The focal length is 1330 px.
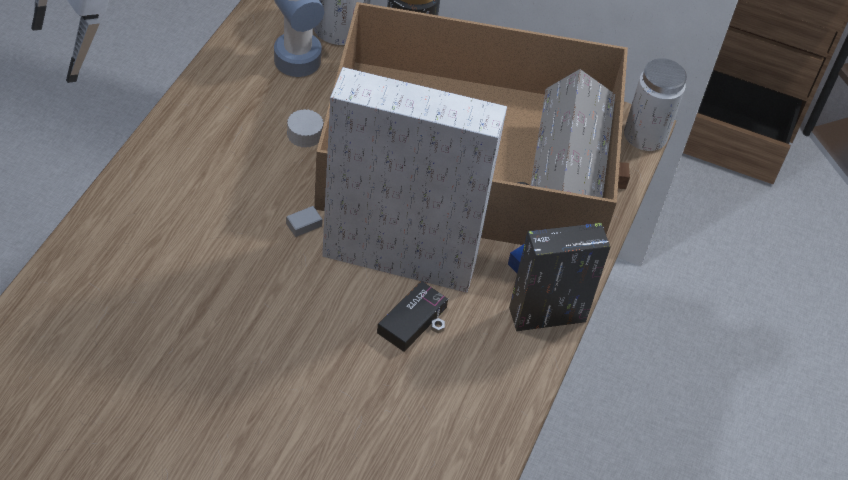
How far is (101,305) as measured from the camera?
1.71 metres

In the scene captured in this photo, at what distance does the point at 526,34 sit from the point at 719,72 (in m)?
1.26

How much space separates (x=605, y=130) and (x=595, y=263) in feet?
0.93

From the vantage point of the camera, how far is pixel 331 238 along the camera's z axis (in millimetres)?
1759

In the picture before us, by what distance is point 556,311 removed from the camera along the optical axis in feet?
5.67

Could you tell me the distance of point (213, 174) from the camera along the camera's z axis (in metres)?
1.87

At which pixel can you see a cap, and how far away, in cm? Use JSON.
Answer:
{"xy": [304, 128], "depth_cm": 190.2}

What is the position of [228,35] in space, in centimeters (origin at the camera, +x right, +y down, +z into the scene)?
(-30.0, -31.4, 204.2)

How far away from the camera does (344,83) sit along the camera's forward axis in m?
1.57

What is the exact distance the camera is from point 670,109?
1.90m

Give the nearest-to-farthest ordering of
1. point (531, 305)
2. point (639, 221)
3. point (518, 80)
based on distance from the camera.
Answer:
point (531, 305)
point (518, 80)
point (639, 221)

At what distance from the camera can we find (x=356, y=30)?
6.443 feet

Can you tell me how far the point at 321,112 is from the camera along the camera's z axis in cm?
195.9

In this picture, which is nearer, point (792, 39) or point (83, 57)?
point (83, 57)

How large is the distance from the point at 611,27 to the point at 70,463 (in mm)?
1300

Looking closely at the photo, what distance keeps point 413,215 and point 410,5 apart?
0.42 m

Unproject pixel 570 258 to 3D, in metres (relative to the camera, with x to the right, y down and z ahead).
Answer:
(0.181, 0.023, 1.639)

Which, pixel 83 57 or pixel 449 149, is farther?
pixel 83 57
